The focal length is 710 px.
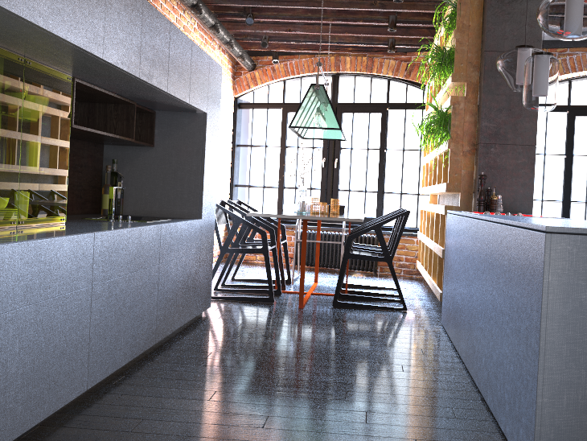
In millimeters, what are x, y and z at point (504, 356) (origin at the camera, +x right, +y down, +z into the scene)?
(839, 538, 2815)

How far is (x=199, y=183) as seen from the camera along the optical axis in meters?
4.86

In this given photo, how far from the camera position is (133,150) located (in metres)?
4.90

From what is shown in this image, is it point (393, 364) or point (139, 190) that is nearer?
point (393, 364)

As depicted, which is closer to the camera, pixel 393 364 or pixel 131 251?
pixel 131 251

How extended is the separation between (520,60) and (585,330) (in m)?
2.71

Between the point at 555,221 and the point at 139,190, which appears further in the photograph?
the point at 139,190

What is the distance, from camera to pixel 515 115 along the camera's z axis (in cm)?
511

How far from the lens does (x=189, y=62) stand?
14.1ft

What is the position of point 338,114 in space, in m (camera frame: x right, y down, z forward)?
(0.55, -1.31, 8.78)

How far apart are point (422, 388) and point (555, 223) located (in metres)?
1.15

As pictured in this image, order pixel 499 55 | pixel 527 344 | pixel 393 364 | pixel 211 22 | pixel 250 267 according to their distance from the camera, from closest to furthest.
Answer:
pixel 527 344
pixel 393 364
pixel 499 55
pixel 211 22
pixel 250 267

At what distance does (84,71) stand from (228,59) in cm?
564

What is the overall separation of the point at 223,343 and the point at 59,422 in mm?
1585

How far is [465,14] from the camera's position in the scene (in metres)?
5.27

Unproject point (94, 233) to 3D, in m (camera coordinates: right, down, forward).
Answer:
(-0.82, 0.05, 3.00)

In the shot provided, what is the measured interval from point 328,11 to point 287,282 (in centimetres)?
269

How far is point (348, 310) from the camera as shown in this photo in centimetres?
569

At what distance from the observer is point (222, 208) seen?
232 inches

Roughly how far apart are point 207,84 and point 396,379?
237 cm

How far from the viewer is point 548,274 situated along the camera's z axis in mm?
2251

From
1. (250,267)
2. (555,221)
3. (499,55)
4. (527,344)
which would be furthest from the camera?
(250,267)

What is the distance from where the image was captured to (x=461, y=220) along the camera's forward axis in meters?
4.32
